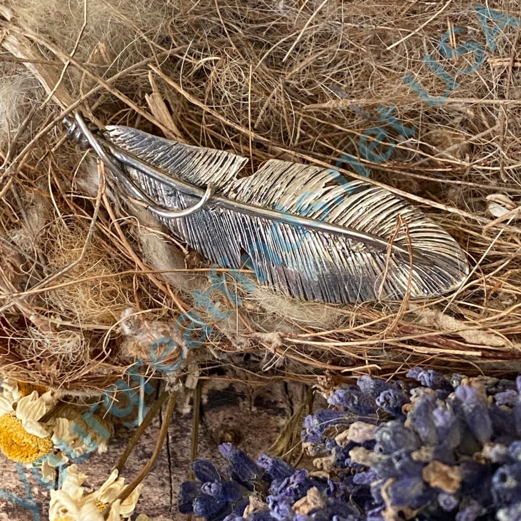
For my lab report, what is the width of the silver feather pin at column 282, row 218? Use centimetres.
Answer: ~1.7cm
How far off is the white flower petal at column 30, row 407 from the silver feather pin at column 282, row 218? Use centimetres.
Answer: ~4.6cm
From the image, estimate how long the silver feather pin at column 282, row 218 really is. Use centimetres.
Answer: ~6.0cm
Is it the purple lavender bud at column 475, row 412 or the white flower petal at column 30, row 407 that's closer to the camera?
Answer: The purple lavender bud
